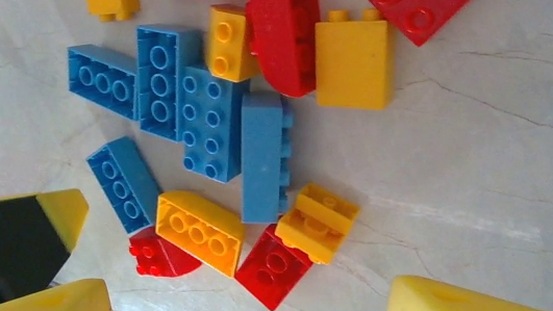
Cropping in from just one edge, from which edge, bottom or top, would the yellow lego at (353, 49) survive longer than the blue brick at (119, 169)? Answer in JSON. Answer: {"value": "bottom"}
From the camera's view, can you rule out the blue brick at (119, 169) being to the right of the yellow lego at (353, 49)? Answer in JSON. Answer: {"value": "yes"}
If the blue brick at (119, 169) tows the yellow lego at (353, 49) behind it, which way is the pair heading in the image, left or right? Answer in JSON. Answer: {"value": "left"}
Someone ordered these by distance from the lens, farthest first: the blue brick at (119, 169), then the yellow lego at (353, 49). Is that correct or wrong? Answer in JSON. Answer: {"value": "correct"}
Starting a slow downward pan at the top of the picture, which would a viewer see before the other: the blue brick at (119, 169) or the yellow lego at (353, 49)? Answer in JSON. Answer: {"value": "the yellow lego"}
